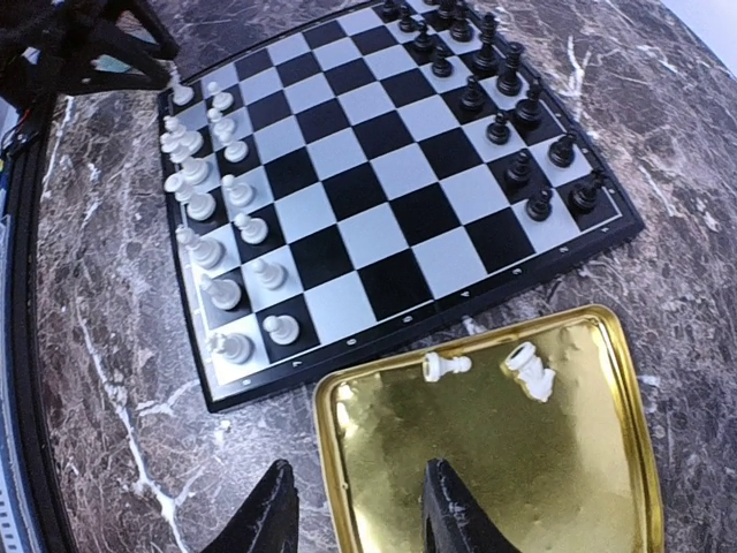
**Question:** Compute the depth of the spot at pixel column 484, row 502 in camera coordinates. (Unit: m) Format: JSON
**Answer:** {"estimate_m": 0.181}

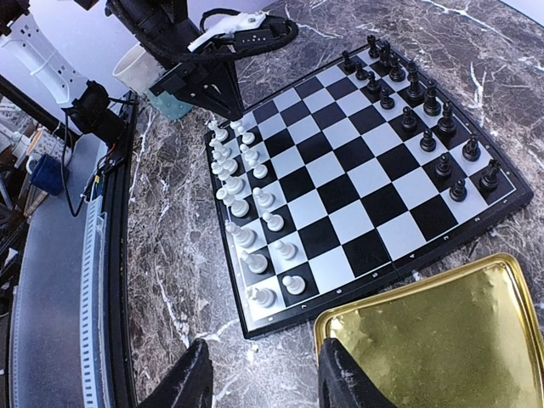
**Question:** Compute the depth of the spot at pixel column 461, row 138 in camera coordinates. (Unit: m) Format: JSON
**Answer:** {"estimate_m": 0.222}

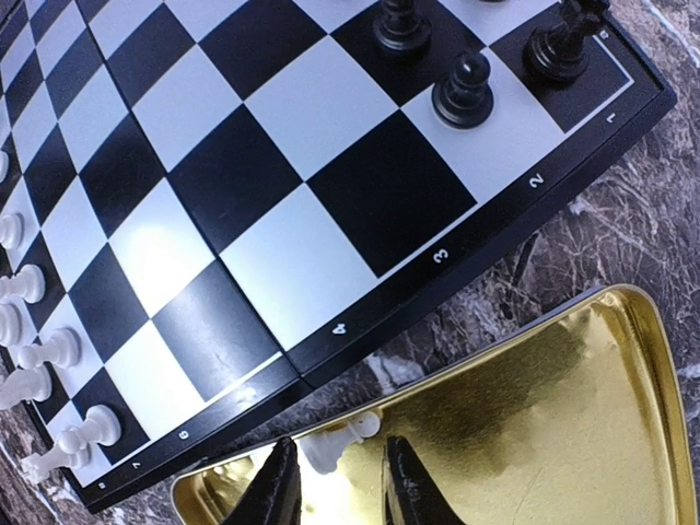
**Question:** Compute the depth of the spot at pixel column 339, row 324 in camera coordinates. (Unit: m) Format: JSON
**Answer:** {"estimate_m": 0.095}

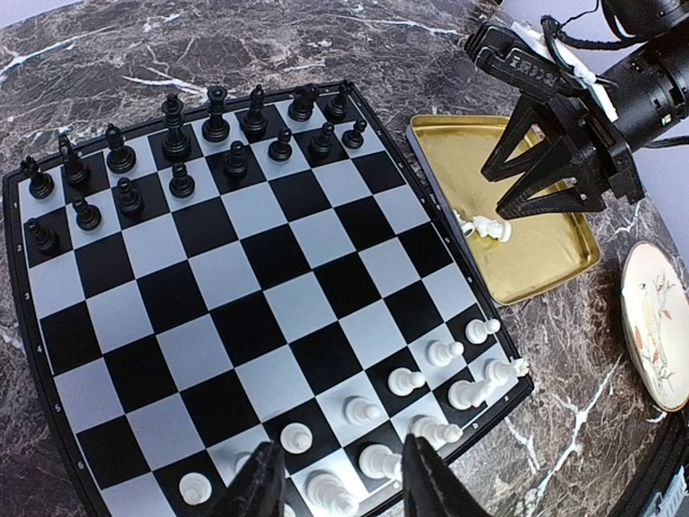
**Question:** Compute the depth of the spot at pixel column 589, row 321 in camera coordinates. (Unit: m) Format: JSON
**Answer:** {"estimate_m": 0.288}

